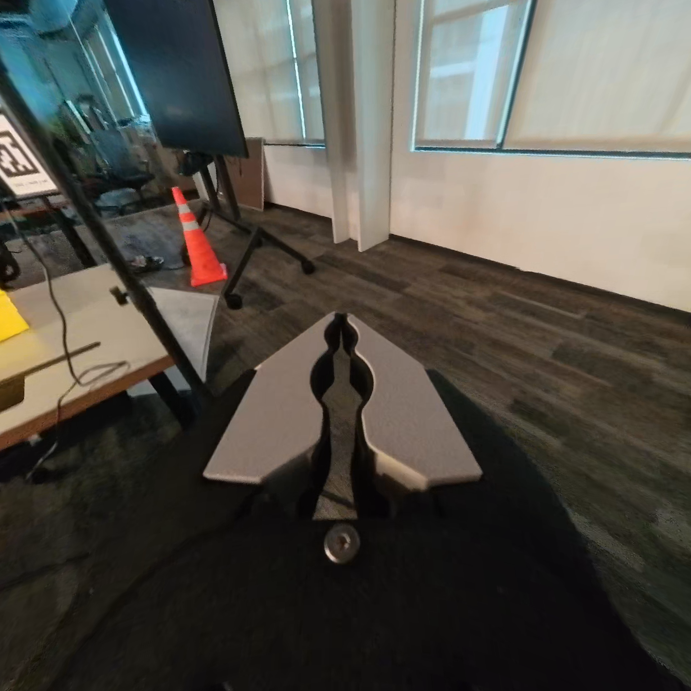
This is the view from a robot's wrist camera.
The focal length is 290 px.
pixel x=150, y=194 depth from viewpoint: 4.66m
viewer distance to pixel x=605, y=579: 0.79m
dist pixel x=97, y=648 to pixel x=645, y=487: 1.46m
how much farther pixel x=686, y=330 is than pixel x=97, y=648: 1.51m
pixel x=153, y=186/pixel x=645, y=487 closer to camera: pixel x=645, y=487
